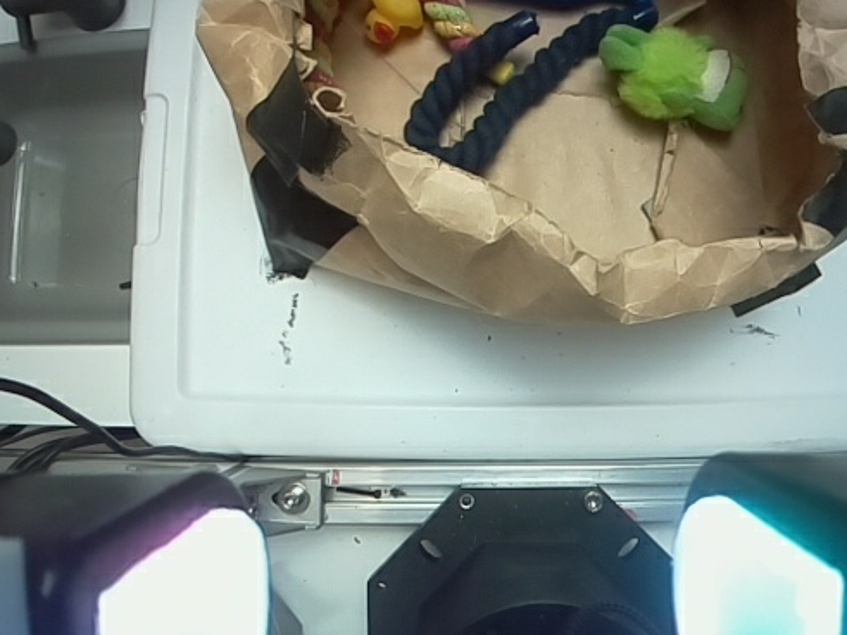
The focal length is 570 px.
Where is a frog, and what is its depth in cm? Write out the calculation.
Pixel: (670, 75)
Edge pixels: (603, 63), (746, 87)
Apparent size = √((746 - 603)² + (87 - 63)²) = 145 px
Actual size ≈ 7.1 cm
Depth = focal length · actual size / apparent size = 570 · 7.1 / 145 = 27.9 cm
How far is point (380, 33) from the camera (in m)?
0.293
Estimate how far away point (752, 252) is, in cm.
19.3
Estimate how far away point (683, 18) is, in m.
0.298
